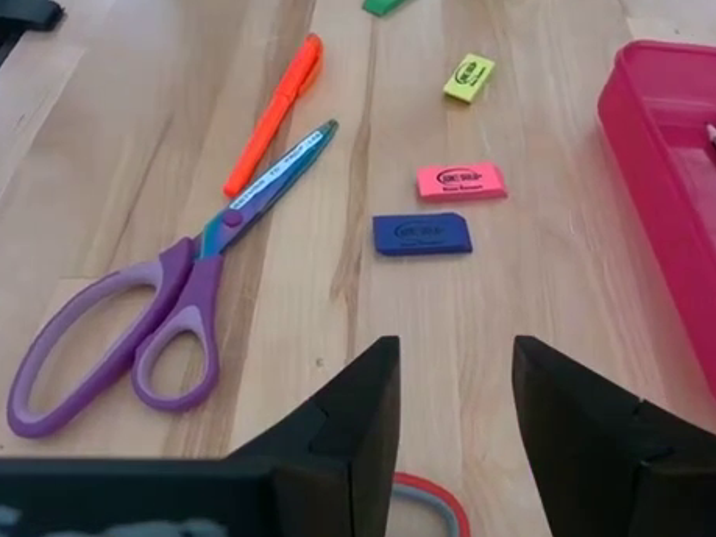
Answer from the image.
Of the surface at (630,270) and the surface at (230,44), the one with the larger depth is the surface at (230,44).
The surface at (250,419) is at a depth of 213 millimeters.
The scene depth at the surface at (236,344) is 231 millimeters.
Measured from the camera, the surface at (170,284) is 237 millimeters away.
The surface at (445,175) sits 275 millimeters from the camera.
